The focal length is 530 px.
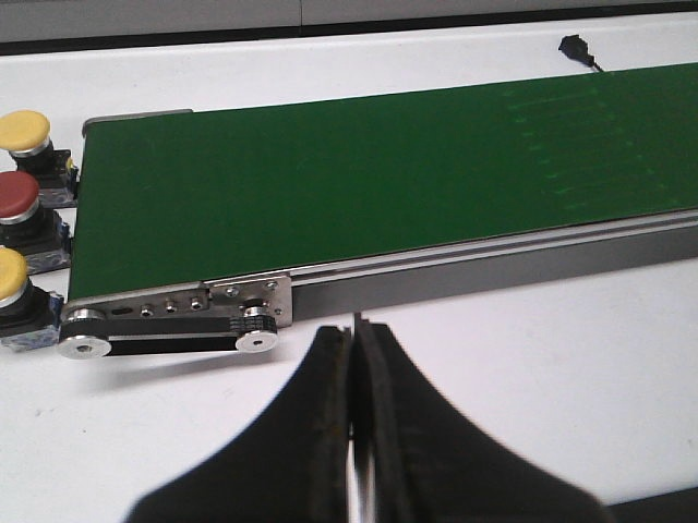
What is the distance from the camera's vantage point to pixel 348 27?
58.8 cm

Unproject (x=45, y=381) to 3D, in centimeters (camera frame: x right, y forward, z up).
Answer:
(-20.0, 35.4, -9.5)

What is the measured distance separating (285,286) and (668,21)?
1.903 feet

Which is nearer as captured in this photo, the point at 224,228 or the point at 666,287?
the point at 224,228

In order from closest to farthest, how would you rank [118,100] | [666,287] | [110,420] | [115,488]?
[115,488] < [110,420] < [666,287] < [118,100]

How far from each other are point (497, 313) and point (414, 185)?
11.6 centimetres

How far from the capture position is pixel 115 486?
32.0 cm

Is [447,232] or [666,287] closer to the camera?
[447,232]

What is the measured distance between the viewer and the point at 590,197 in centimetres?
37.5

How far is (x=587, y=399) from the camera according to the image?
0.363 metres

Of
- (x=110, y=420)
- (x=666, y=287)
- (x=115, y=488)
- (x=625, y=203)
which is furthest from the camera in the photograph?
(x=666, y=287)

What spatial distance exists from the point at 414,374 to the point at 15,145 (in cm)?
38.0

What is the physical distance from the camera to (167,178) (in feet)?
1.205

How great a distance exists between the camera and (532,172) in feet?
1.267

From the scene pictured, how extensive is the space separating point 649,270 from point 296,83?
0.360 meters

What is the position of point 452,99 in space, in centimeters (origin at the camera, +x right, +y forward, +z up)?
(8.1, 42.8, 11.0)

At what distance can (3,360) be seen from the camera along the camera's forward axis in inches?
14.21

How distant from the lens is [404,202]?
1.199 feet

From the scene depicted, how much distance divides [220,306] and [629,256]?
30.7 centimetres

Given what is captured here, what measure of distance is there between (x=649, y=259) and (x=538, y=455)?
0.619 feet

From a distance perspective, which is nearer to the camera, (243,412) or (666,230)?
(243,412)

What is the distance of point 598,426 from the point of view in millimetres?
353

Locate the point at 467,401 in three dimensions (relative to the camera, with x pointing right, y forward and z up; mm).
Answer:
(78, 359, -110)
